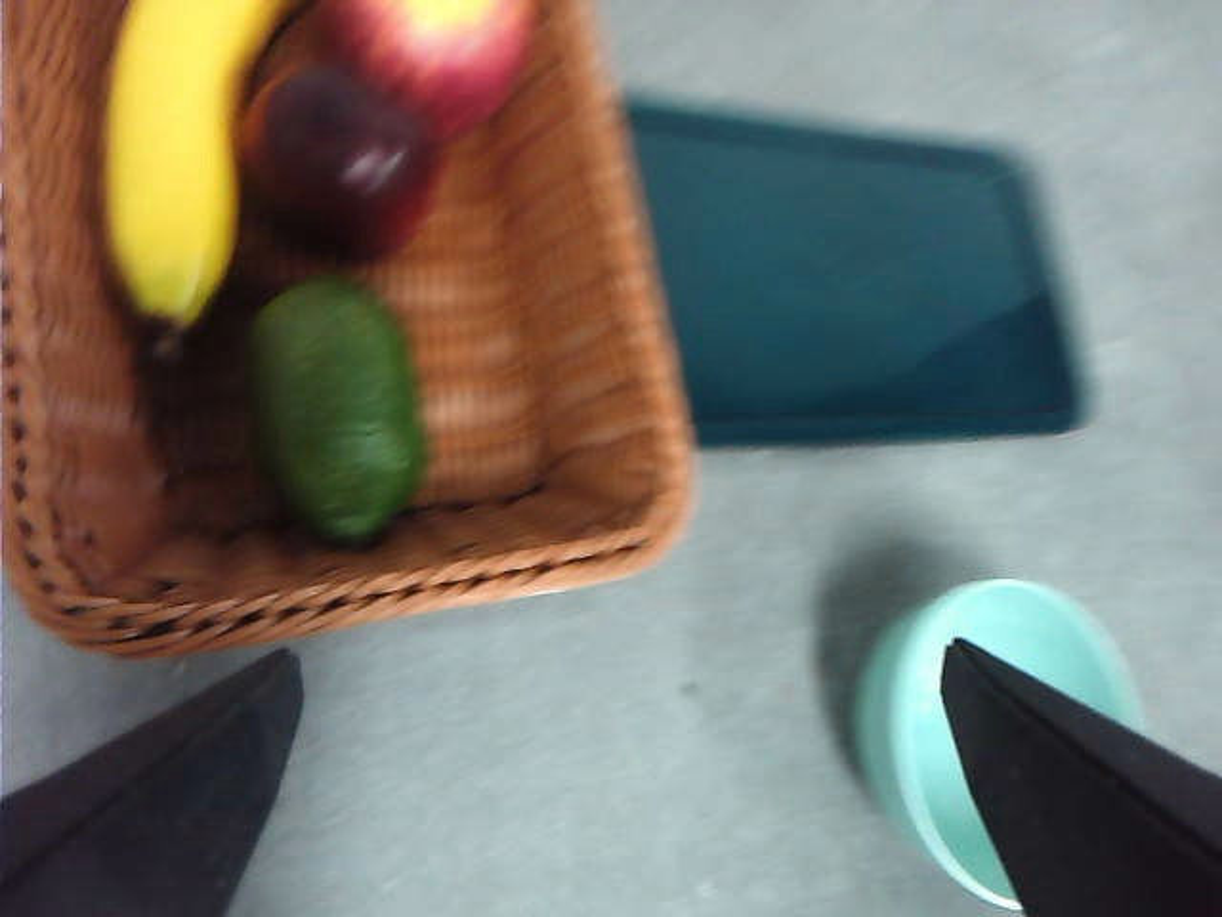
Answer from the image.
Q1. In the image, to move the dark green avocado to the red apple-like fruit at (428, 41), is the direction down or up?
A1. up

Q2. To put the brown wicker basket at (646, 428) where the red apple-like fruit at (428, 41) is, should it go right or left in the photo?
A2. left

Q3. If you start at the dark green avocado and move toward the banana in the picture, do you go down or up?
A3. up

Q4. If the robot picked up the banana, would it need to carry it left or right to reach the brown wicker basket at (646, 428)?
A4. right

